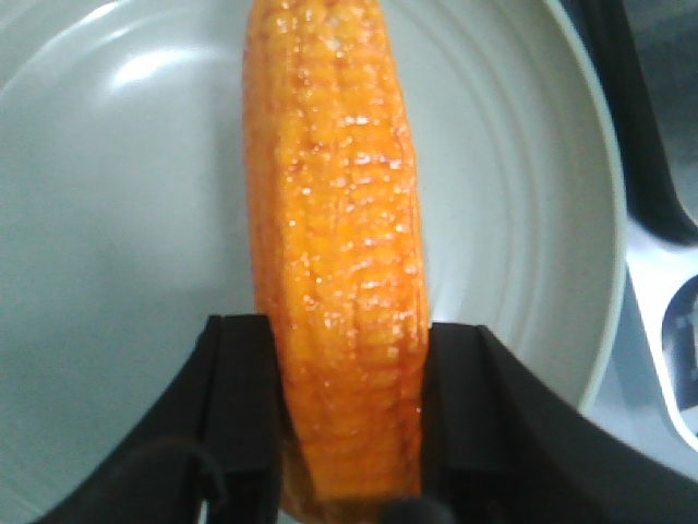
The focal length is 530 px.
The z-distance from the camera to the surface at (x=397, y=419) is 10.2 cm.
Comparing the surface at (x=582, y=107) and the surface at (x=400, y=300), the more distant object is the surface at (x=582, y=107).
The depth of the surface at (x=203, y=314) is 14.3 cm.
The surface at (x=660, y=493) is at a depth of 6.3 cm.
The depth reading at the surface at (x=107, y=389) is 13.9 cm.
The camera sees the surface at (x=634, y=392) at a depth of 15.8 cm.
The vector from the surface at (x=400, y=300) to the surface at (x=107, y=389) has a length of 8.5 cm.
